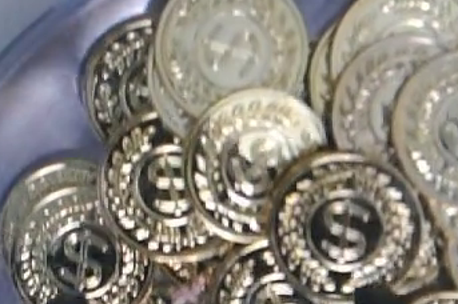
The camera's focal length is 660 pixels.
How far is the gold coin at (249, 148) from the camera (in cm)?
15.0
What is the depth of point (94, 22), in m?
0.150
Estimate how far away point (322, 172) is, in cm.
14.8
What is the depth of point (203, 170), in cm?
14.8
